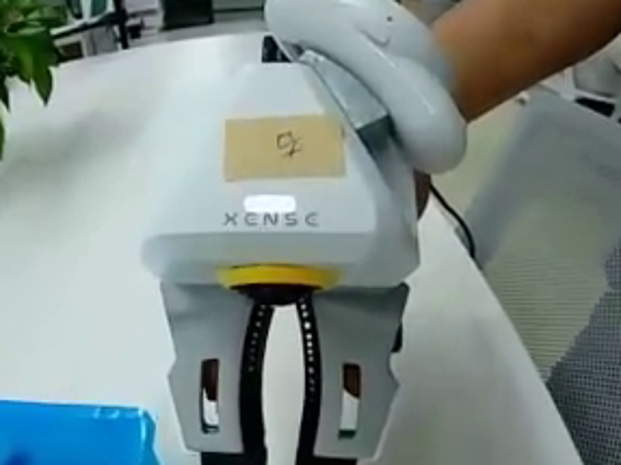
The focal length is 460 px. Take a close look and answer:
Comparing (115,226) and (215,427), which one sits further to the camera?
(115,226)

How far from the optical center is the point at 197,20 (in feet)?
18.33

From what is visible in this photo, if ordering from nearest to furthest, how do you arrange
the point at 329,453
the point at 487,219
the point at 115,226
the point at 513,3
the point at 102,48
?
the point at 329,453
the point at 513,3
the point at 487,219
the point at 115,226
the point at 102,48

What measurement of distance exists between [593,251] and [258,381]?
12.16 inches

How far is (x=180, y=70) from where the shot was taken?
113.6 cm

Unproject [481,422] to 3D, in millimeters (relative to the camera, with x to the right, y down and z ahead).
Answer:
(108, 113, 251)

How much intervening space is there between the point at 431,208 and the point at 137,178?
35.6cm

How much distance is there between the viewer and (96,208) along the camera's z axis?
489mm

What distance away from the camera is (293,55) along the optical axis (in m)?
0.11

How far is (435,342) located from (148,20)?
6.40m

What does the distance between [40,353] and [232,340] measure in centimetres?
23.4

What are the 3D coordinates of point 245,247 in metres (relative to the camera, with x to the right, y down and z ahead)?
(-0.013, 0.003, 0.093)

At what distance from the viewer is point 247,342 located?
0.15m

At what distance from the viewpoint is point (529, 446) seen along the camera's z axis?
233 mm

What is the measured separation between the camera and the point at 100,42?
2198mm

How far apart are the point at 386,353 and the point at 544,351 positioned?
0.28 m

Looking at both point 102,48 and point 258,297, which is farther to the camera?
point 102,48

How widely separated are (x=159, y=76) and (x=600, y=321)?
1.10 metres

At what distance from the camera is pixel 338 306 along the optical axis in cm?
15.3

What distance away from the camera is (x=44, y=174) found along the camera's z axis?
0.59m

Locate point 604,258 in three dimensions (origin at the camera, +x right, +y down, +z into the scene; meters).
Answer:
(0.241, 0.013, 0.319)

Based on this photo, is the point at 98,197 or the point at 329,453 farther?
the point at 98,197

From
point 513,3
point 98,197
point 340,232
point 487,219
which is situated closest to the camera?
point 340,232
